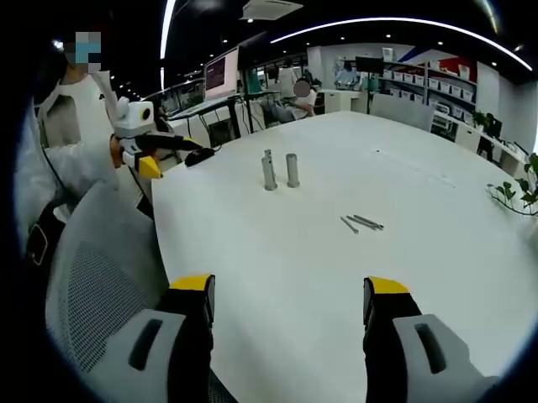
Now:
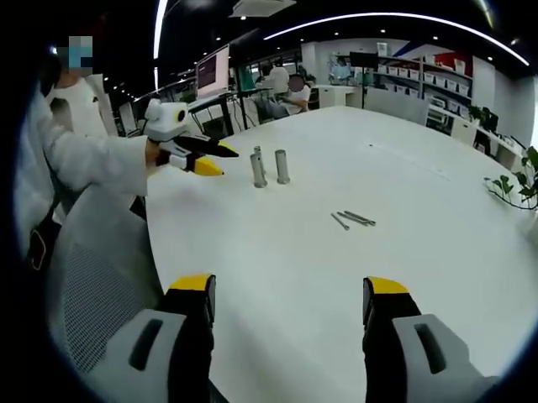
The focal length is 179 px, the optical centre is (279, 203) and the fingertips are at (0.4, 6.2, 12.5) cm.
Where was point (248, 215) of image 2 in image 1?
[258, 217]
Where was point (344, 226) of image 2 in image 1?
[353, 230]
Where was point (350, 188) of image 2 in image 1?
[357, 193]
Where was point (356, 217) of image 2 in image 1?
[365, 221]
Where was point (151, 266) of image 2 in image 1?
[159, 266]
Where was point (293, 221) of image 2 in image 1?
[303, 224]
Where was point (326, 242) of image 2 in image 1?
[335, 245]
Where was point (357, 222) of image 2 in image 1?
[366, 226]
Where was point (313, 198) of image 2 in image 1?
[322, 202]
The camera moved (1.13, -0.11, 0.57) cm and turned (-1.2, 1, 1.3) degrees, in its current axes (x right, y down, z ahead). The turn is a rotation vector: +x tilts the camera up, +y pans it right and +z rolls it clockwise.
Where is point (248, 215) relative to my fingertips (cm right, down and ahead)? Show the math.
In image 1: (258, 217)
Lens distortion: small
Corrected for the turn = (258, 217) rotated by (1.2, -1, -1.3) degrees = (255, 214)
Disparity in x = 255 - 248 = 7 px, too small to triangulate
Depth by eye ≈ 28.9 cm
Right of the camera = (x - centre x) * depth / focal length = (248 - 279) * 28.9 / 179 = -5.0 cm
Down from the camera = (y - centre y) * depth / focal length = (215 - 203) * 28.9 / 179 = 1.9 cm
From the fingertips = (right, down, depth) - fingertips = (-5.0, 1.9, 28.9) - (0.4, 6.2, 12.5) = (-5.4, -4.3, 16.4) cm
Between the fingers? no
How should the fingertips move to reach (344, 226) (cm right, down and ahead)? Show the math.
In image 1: (353, 230)
Lens distortion: small
Corrected for the turn = (353, 230) rotated by (1.2, -1, -1.3) degrees = (350, 224)
Disparity in x = 350 - 344 = 6 px, too small to triangulate
Depth by eye ≈ 24.4 cm
Right of the camera ≈ 9.3 cm
Down from the camera ≈ 3.4 cm
From the fingertips = (right, down, depth) - fingertips = (9.3, 3.4, 24.4) - (0.4, 6.2, 12.5) = (8.9, -2.8, 11.9) cm
Between the fingers? no
